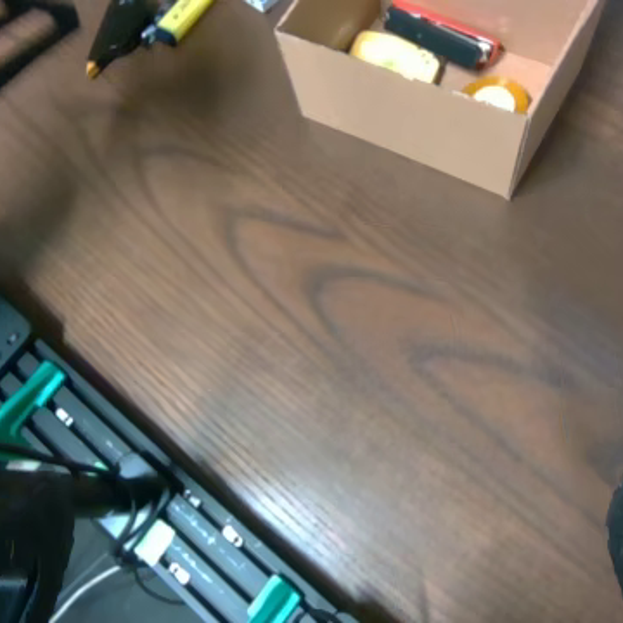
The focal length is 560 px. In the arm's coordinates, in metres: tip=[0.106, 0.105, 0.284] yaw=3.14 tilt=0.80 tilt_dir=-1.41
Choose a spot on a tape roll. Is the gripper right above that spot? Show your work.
Tape roll: at (497, 85)
Going straight down, the gripper lands at: (408, 517)
Error right in the picture ≈ 0.084 m
Error up in the picture ≈ 0.319 m
Picture right, in the arm's axes = (cos(yaw), sin(yaw)) = (cos(3.14), sin(3.14)) = (-1.000, 0.002)
Picture up, in the arm's axes = (-sin(yaw), cos(yaw)) = (-0.002, -1.000)
Move = error right × picture right + error up × picture up = 0.084 × (-1.000, 0.002) + 0.319 × (-0.002, -1.000) = (-0.085, -0.319) m
Target = tip + move = (0.106, 0.105) + (-0.085, -0.319) = (0.021, -0.214) m
Length of the move = √((-0.085)² + (-0.319)²) = 0.330 m
Lined up (within 0.02 m)? 0.330 ≥ 0.02, so no
